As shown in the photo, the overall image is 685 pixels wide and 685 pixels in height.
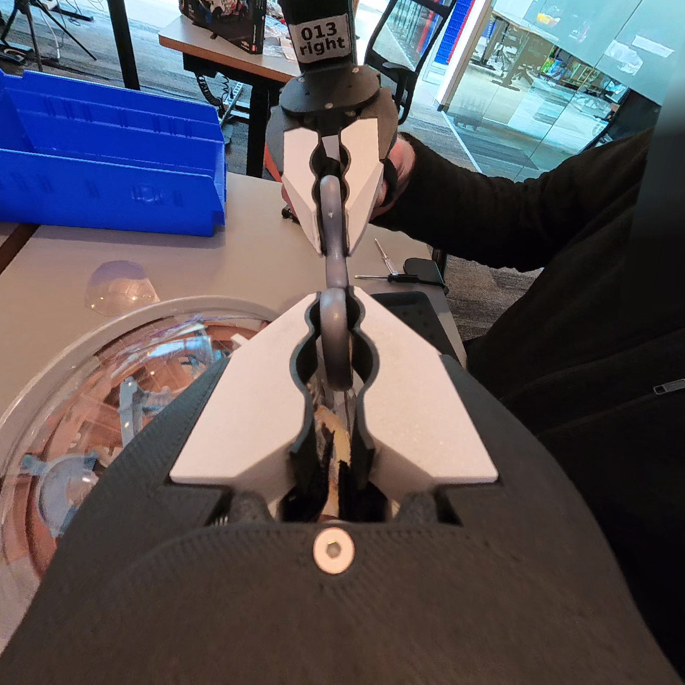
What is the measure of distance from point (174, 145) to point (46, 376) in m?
0.521

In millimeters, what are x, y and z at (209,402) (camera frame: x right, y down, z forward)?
(-33, 15, 80)

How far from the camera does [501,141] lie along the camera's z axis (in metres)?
3.593

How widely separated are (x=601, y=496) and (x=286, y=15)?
1.359ft

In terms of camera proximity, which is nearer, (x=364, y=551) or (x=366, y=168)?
(x=364, y=551)

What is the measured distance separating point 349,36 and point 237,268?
0.992ft

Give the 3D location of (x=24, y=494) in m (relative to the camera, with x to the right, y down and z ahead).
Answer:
(-0.125, 0.060, 0.128)

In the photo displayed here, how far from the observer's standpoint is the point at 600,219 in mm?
340

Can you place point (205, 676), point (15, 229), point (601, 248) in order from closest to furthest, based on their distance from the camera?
point (205, 676) → point (601, 248) → point (15, 229)

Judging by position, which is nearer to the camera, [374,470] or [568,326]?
[374,470]

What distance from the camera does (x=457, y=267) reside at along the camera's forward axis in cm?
195.2

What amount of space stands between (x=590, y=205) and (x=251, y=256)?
42.7 centimetres

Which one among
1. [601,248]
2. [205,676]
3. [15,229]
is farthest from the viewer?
[15,229]

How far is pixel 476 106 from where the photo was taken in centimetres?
315.0

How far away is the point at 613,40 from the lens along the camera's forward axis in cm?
194.3

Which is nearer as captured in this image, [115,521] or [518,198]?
[115,521]

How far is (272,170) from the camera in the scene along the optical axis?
1.936 metres

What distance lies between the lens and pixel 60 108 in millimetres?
453

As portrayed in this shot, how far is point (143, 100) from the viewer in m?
0.469

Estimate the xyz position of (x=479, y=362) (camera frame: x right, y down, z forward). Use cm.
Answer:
(17.8, 2.5, 42.7)

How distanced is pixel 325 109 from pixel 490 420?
0.761ft

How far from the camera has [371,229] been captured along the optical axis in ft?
1.951

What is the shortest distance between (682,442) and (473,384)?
25.3 centimetres
